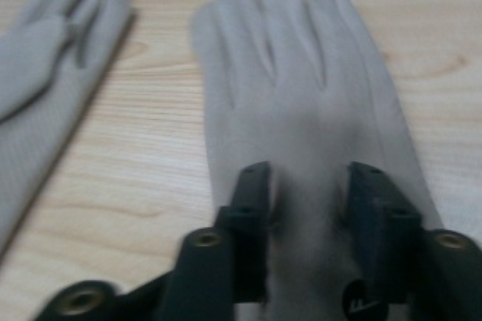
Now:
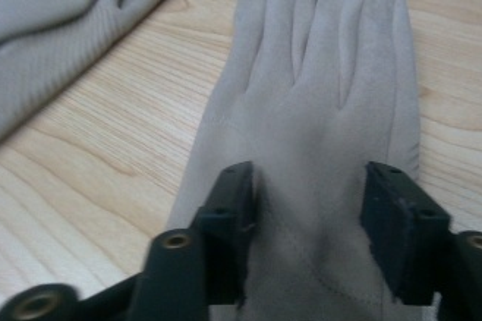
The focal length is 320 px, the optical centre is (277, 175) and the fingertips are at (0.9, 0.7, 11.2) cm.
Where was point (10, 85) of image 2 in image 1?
[7, 173]
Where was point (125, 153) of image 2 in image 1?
[140, 198]
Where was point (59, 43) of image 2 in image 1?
[36, 119]
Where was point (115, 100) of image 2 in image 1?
[110, 154]
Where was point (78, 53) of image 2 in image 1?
[57, 123]
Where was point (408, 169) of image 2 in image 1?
[397, 126]
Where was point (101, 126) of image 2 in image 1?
[108, 182]
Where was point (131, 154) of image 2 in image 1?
[146, 197]
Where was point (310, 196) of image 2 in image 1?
[325, 177]
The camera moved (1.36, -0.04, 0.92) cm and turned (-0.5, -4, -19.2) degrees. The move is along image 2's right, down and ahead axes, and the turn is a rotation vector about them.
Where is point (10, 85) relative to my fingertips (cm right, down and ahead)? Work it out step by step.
Same point in image 1: (7, 173)
Lens distortion: small
Corrected for the turn = (7, 173) rotated by (0.5, 4, 19.2) degrees = (58, 90)
Shift in x = 58 - 10 = 48 px
Pixels from centre = 58 - 277 = -219 px
Depth = (focal length × move right - pixels from centre × move ahead) / shift = (320 × 1.36 - (-219) × 0.92) / 48 = (435.2 - (-201.48)) / 48 = 636.68 / 48 = 13.3 cm
Right of the camera = (x - centre x) × depth / focal length = (10 - 277) × 13.3 / 320 = -11.1 cm
Down from the camera = (y - centre y) × depth / focal length = (85 - 175) × 13.3 / 320 = -3.7 cm
From the fingertips = (right, down, depth) - fingertips = (-11.1, -3.7, 13.3) - (0.9, 0.7, 11.2) = (-12.0, -4.4, 2.1) cm
Between the fingers? no
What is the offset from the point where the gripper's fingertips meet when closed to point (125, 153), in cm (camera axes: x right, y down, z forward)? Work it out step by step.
Same point in image 1: (140, 198)
Lens distortion: small
Corrected for the turn = (140, 198) rotated by (0.5, 4, 19.2) degrees = (166, 153)
Shift in x = 166 - 125 = 41 px
Pixels from centre = 166 - 277 = -111 px
Depth = (focal length × move right - pixels from centre × move ahead) / shift = (320 × 1.36 - (-111) × 0.92) / 41 = (435.2 - (-102.12)) / 41 = 537.32 / 41 = 13.1 cm
Right of the camera = (x - centre x) × depth / focal length = (125 - 277) × 13.1 / 320 = -6.2 cm
Down from the camera = (y - centre y) × depth / focal length = (153 - 175) × 13.1 / 320 = -0.9 cm
From the fingertips = (right, down, depth) - fingertips = (-6.2, -0.9, 13.1) - (0.9, 0.7, 11.2) = (-7.1, -1.6, 1.9) cm
Between the fingers? no
